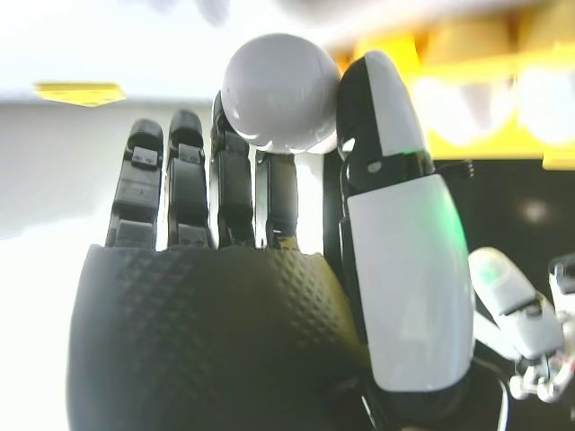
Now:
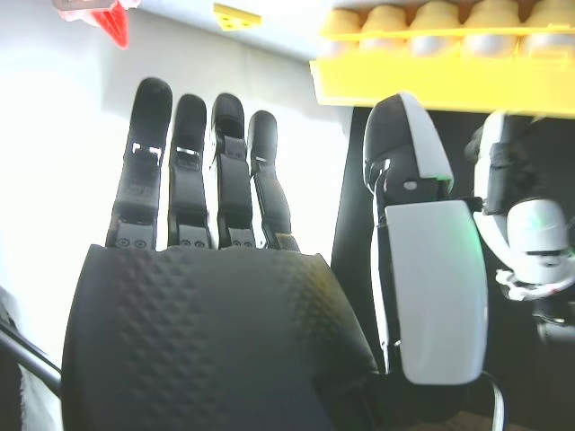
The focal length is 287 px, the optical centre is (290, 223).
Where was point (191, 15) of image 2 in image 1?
[25, 95]
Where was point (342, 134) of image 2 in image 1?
[304, 174]
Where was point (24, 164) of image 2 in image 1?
out of view
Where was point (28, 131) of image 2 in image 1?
out of view
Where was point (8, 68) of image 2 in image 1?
out of view
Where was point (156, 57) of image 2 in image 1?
[6, 155]
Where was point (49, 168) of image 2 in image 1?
out of view
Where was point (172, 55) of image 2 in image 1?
[28, 147]
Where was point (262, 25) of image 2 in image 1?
[122, 85]
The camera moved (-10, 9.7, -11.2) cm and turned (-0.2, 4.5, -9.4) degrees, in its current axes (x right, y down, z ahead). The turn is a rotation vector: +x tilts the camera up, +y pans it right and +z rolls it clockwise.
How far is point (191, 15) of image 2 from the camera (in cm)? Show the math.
Same point in image 1: (25, 95)
Lens distortion: too large to triangulate
Estimated depth ≈ 31.5 cm
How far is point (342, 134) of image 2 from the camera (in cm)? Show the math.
Same point in image 1: (304, 174)
Lens distortion: small
Corrected for the turn = (304, 174) rotated by (0.2, -4.5, 9.4) degrees = (289, 174)
Shift in x = 289 − 342 = -53 px
Pixels from centre = 289 − 290 = -1 px
Depth = (focal length × move right − pixels from centre × move ahead) ÷ shift = (287 × (-10) − (-1) × (-11.2)) ÷ (-53) = (-2870 − 11.2) ÷ (-53) = -2881.2 ÷ (-53) = 54.4 cm
